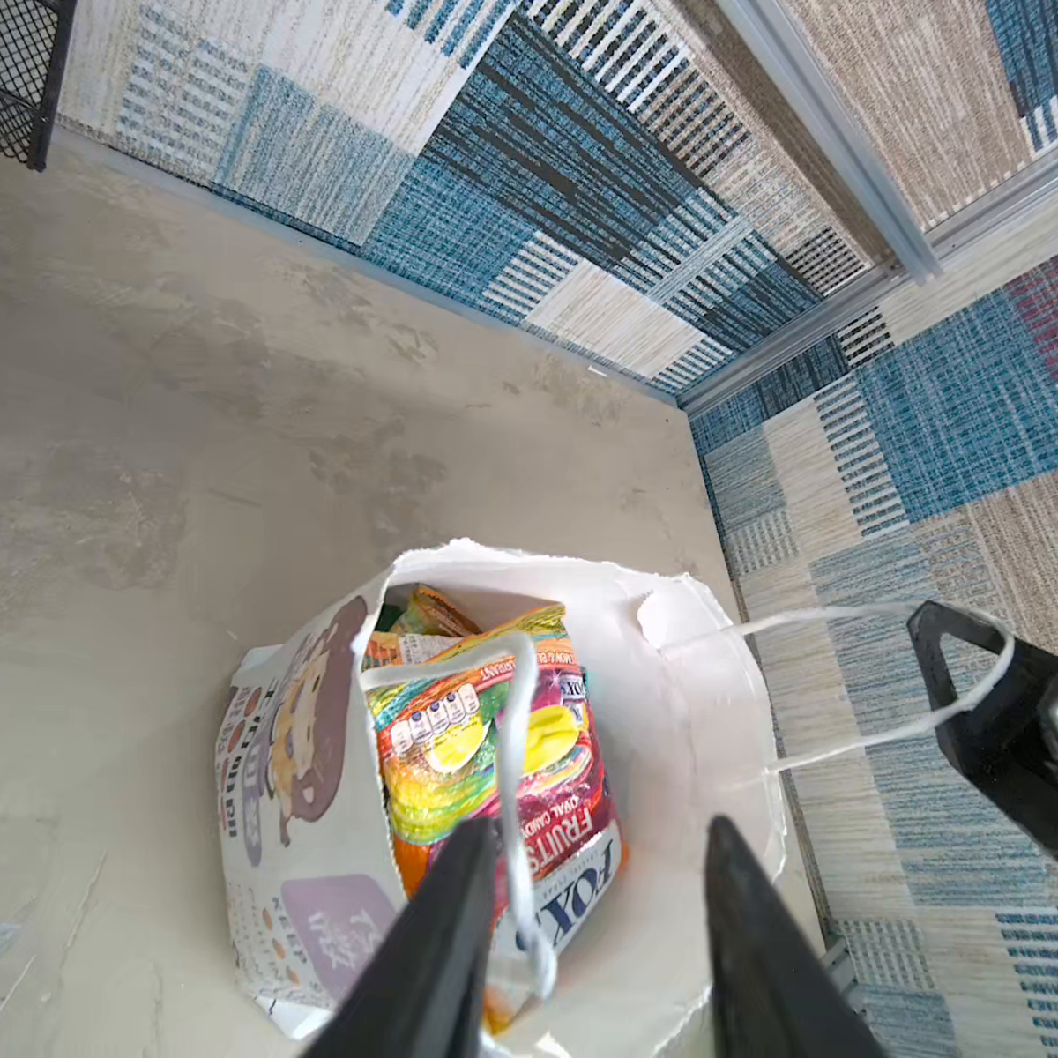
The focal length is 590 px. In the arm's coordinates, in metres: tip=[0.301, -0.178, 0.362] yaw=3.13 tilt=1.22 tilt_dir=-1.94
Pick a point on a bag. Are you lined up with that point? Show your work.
Bag: at (314, 887)
Where the gripper would land if lowered vertically: (115, 926)
Error right in the image ≈ 0.019 m
Error up in the image ≈ 0.005 m
Image right, in the arm's axes = (cos(yaw), sin(yaw)) = (cos(3.13), sin(3.13)) = (-1.000, 0.012)
Image up, in the arm's axes = (-sin(yaw), cos(yaw)) = (-0.012, -1.000)
Move = error right × image right + error up × image up = 0.019 × (-1.000, 0.012) + 0.005 × (-0.012, -1.000) = (-0.019, -0.005) m
New position = tip + move = (0.301, -0.178) + (-0.019, -0.005) = (0.282, -0.183) m
Length of the move = √((-0.019)² + (-0.005)²) = 0.01965 m
Lined up (within 0.02 m)? 0.01965 < 0.02, so yes
